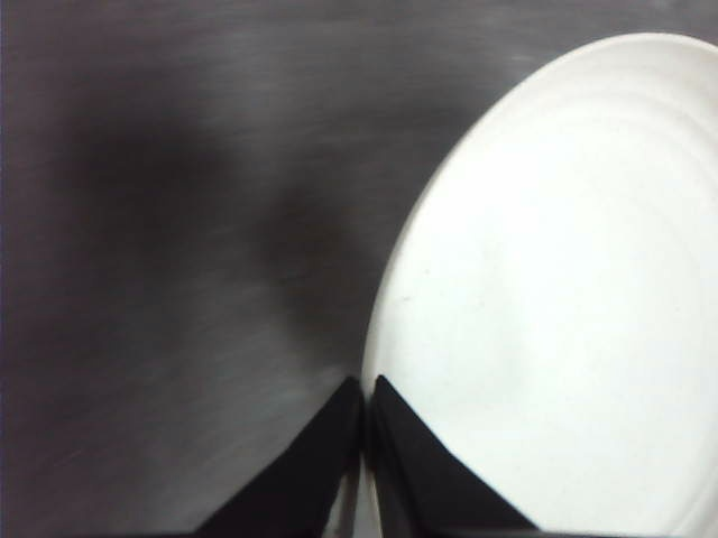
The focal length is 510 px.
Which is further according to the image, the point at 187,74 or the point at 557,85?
the point at 187,74

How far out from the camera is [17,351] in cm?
22.6

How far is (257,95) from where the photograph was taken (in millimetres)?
293

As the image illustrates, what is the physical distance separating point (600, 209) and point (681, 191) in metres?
0.04

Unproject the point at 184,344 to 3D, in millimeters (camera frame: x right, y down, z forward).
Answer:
(-89, 36, 248)

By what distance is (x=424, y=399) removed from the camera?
13.3cm

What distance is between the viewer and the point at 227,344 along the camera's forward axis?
10.01 inches

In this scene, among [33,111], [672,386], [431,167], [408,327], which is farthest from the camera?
[431,167]

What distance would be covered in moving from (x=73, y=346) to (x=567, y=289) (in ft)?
0.69

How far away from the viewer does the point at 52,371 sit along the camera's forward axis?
0.749ft

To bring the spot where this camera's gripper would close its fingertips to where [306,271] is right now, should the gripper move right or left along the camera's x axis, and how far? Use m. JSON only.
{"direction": "left", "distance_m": 0.034}

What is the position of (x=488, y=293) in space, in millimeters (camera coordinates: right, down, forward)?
(33, 6, 139)

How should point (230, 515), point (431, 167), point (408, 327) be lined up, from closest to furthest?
point (230, 515), point (408, 327), point (431, 167)

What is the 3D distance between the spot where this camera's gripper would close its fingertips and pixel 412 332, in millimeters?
18

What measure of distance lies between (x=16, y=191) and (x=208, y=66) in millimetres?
118

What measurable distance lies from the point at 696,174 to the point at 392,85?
0.647 feet

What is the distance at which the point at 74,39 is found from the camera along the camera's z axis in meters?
0.27

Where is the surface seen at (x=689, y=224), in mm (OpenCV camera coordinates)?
(110, -15, 175)

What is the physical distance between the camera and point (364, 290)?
28.4 cm

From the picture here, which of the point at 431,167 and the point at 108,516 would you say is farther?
the point at 431,167

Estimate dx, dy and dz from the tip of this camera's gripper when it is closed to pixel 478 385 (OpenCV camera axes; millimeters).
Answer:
(29, 2, 16)

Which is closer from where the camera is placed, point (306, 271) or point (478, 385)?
point (478, 385)

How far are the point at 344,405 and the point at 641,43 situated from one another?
0.12 metres

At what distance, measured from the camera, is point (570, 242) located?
0.490ft

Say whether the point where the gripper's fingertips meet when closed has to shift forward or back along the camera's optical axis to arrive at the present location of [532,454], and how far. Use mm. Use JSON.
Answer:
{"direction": "forward", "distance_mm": 26}

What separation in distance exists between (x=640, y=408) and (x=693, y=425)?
0.102 feet

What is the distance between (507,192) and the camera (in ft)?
0.45
